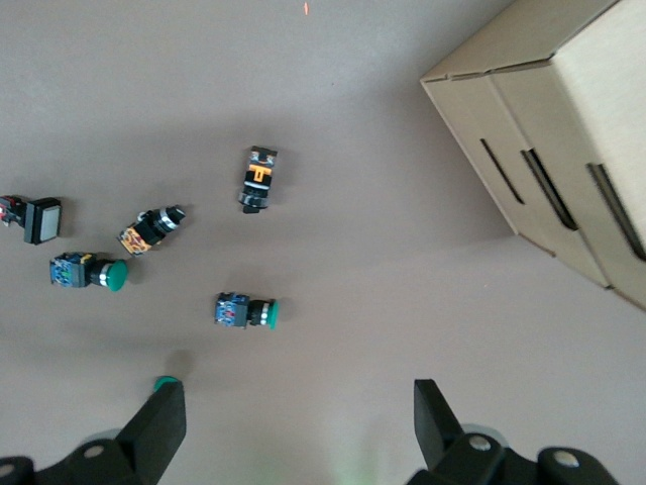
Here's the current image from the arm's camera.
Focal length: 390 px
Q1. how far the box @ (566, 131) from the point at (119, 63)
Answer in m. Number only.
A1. 0.429

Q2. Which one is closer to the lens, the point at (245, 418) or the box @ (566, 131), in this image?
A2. box @ (566, 131)

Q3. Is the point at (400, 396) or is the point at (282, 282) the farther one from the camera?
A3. point at (400, 396)

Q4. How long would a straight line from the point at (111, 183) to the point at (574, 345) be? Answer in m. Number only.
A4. 0.682

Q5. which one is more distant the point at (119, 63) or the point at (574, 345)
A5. point at (574, 345)

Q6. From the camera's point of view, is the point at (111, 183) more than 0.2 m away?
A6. Yes.

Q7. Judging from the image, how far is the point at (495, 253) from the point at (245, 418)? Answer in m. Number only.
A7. 0.438

